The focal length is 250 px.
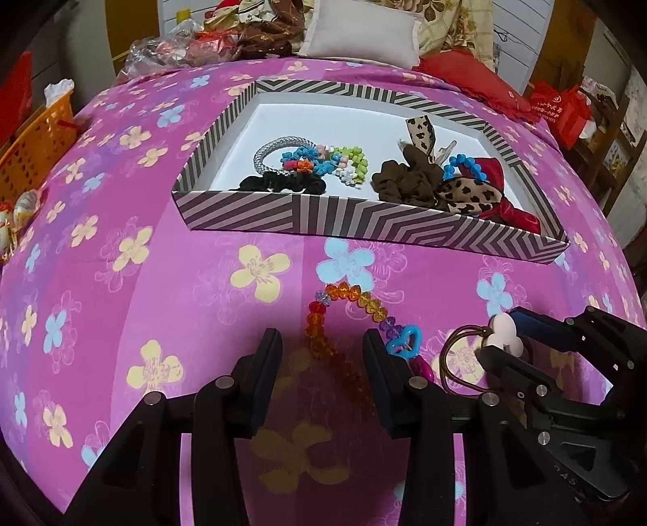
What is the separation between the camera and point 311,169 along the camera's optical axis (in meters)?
0.181

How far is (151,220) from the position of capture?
6.34 inches

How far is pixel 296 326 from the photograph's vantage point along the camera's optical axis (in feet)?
0.431

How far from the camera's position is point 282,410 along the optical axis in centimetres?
10.8

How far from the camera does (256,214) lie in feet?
0.468

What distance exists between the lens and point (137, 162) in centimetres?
20.1

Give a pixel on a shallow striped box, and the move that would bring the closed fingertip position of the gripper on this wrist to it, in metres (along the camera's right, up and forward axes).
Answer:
[364, 227], offset (0.025, 0.062, 0.020)

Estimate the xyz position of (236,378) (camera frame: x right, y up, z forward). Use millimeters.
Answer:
(-29, -36, 75)

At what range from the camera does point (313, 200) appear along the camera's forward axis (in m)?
0.132

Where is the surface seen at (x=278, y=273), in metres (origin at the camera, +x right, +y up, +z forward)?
(-0.027, -0.001, 0.147)

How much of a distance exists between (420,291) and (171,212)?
19.2 centimetres

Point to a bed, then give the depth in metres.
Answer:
(120, 306), 0.124 metres

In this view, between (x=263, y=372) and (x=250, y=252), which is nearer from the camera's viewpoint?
(x=263, y=372)

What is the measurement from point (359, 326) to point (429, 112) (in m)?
0.301

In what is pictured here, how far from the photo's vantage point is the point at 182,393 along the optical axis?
10.6cm

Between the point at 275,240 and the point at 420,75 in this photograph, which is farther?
the point at 420,75

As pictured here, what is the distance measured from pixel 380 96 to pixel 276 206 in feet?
0.794

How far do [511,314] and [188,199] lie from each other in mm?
226
